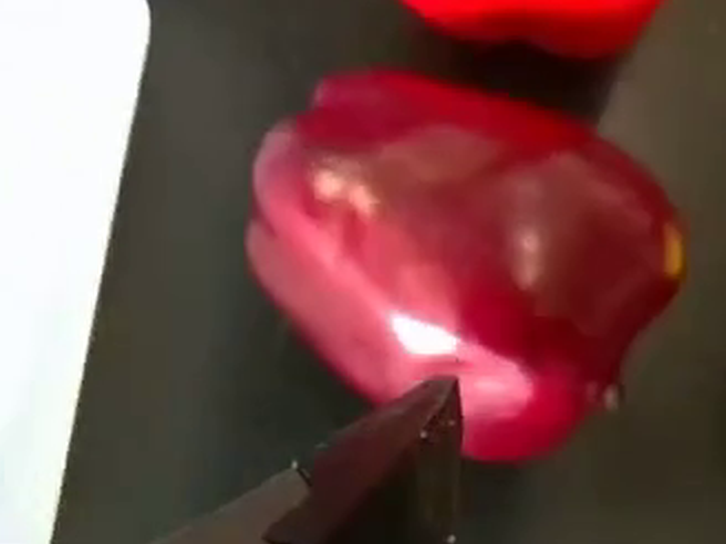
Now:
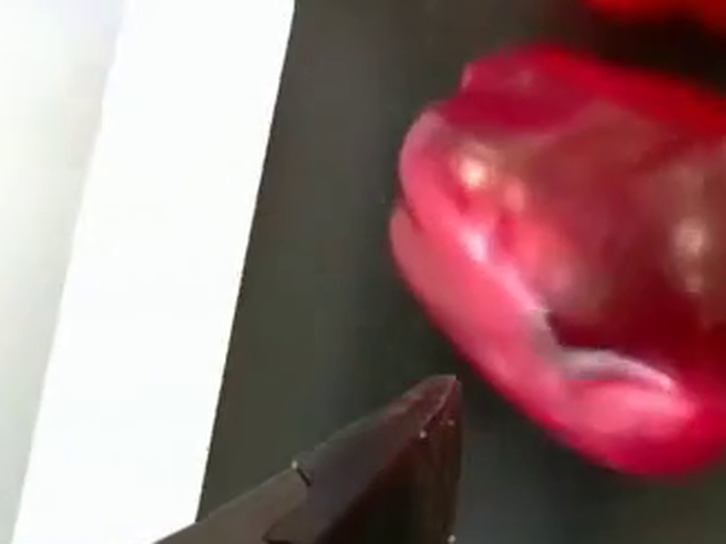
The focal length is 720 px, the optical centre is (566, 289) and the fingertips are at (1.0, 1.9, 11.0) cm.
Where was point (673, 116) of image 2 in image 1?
[509, 133]
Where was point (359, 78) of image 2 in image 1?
[217, 95]
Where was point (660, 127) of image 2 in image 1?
[497, 142]
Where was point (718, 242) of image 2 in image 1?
[550, 243]
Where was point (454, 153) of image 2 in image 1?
[306, 166]
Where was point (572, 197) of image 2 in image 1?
[416, 206]
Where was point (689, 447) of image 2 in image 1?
[533, 427]
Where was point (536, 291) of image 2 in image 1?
[385, 291]
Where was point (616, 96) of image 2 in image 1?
[456, 114]
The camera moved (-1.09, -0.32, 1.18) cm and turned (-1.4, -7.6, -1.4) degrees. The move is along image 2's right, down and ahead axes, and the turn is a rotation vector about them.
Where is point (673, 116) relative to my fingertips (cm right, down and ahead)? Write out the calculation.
Same point in image 1: (509, 133)
Lens distortion: small
Without the rotation = (509, 133) rotated by (1.4, 7.6, 1.4) degrees = (609, 114)
Shift in x = 609 - 673 = -64 px
Pixels from centre = 609 - 566 = 43 px
Depth = (focal length * move right - pixels from centre * move ahead) / shift = (720 * (-1.09) - 43 * 1.18) / (-64) = (-784.8 - 50.74) / (-64) = -835.54 / (-64) = 13.1 cm
Right of the camera = (x - centre x) * depth / focal length = (673 - 566) * 13.1 / 720 = 1.9 cm
Down from the camera = (y - centre y) * depth / focal length = (116 - 289) * 13.1 / 720 = -3.1 cm
Offset = (right, down, depth) - fingertips = (1.9, -3.1, 13.1) - (1.0, 1.9, 11.0) = (0.9, -5.0, 2.1) cm
Between the fingers? no
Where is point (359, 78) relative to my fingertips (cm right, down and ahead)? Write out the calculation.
Same point in image 1: (217, 95)
Lens distortion: small
Without the rotation = (217, 95) rotated by (1.4, 7.6, 1.4) degrees = (331, 80)
Shift in x = 331 - 359 = -28 px
Pixels from centre = 331 - 566 = -235 px
Depth = (focal length * move right - pixels from centre * move ahead) / shift = (720 * (-1.09) - (-235) * 1.18) / (-28) = (-784.8 - (-277.3)) / (-28) = -507.5 / (-28) = 18.1 cm
Right of the camera = (x - centre x) * depth / focal length = (359 - 566) * 18.1 / 720 = -5.2 cm
Down from the camera = (y - centre y) * depth / focal length = (78 - 289) * 18.1 / 720 = -5.3 cm
Offset = (right, down, depth) - fingertips = (-5.2, -5.3, 18.1) - (1.0, 1.9, 11.0) = (-6.2, -7.2, 7.1) cm
Between the fingers? no
